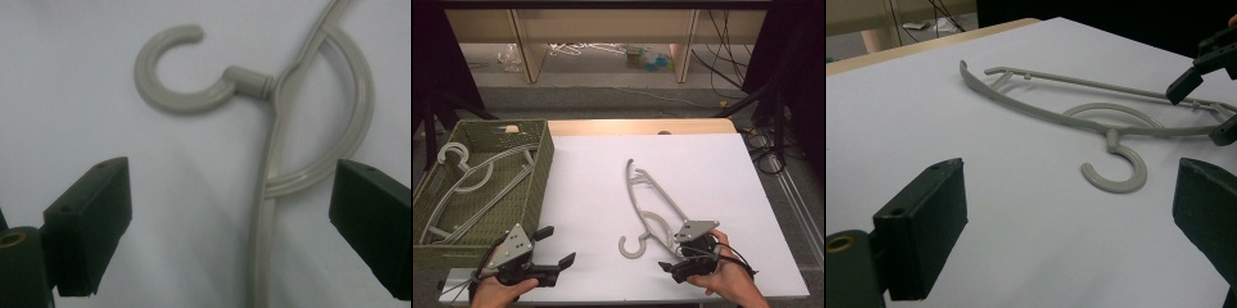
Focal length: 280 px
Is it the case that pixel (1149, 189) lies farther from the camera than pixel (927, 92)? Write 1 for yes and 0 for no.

0

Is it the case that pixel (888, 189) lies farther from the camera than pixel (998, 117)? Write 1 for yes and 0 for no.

0

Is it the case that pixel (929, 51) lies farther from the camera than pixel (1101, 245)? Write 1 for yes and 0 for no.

1

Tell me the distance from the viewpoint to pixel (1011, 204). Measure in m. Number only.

0.237

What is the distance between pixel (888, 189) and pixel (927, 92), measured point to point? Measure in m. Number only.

0.167

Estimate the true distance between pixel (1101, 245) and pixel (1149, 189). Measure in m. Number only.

0.083

